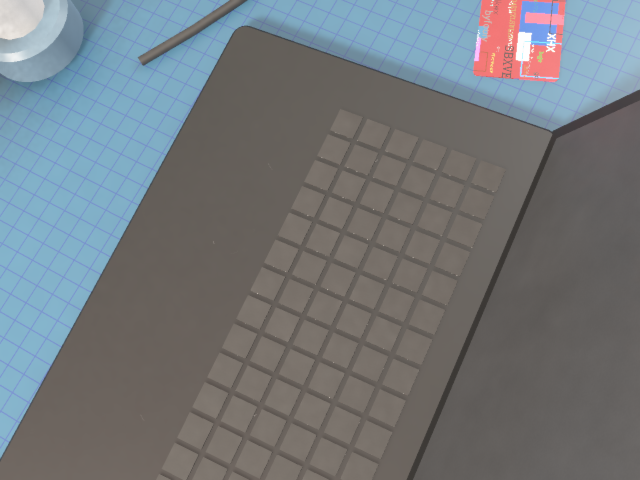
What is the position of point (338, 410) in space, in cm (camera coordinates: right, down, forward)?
(1.0, 9.6, 47.2)

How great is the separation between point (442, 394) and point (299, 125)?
0.191 metres

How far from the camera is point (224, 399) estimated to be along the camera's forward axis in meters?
0.482

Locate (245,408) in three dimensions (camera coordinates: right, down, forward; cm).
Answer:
(-4.3, 9.7, 47.9)

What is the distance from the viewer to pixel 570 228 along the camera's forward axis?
423 mm

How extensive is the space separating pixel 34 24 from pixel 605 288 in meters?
0.401

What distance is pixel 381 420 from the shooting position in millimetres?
467

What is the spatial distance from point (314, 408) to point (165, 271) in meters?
0.126

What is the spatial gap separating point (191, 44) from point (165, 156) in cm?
9.0

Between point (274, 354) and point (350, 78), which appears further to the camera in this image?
point (350, 78)

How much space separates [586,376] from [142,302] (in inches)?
10.79

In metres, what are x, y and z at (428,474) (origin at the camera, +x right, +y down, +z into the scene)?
(0.056, 0.122, 0.433)

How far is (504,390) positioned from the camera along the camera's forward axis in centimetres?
40.3

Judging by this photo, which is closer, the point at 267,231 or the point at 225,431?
the point at 225,431

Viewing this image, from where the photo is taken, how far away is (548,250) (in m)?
0.434

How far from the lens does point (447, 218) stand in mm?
499

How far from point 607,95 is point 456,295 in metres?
0.164

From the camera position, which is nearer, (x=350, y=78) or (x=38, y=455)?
(x=38, y=455)

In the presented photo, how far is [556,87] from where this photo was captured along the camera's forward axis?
20.90 inches

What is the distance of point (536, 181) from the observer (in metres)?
0.495

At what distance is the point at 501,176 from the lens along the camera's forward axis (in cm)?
50.3
